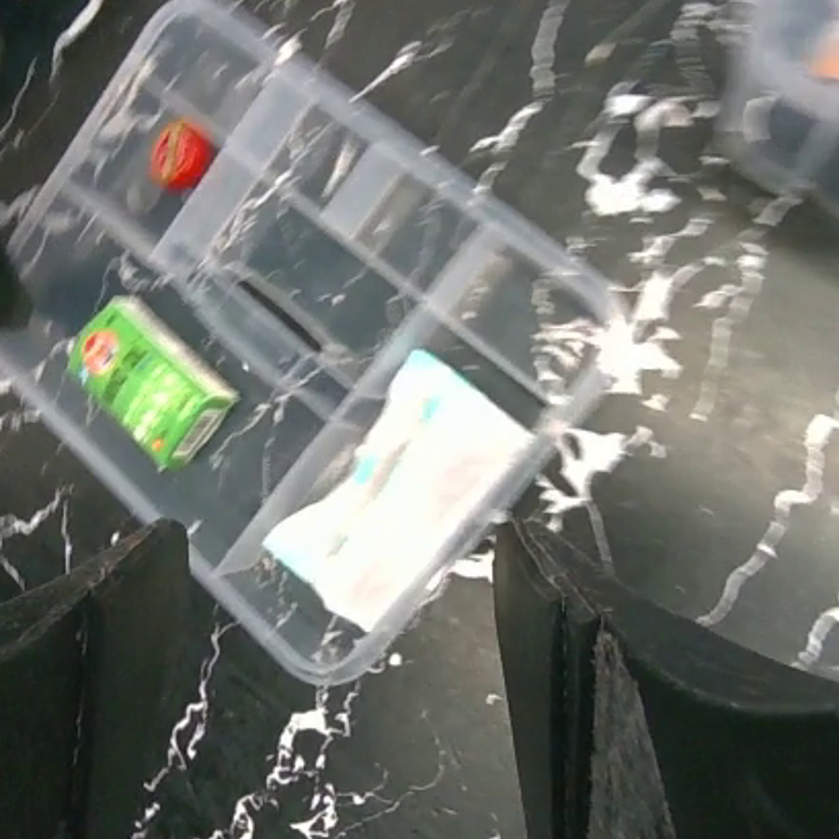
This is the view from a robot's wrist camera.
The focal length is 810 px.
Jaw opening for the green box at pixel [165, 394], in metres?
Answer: roughly 0.036 m
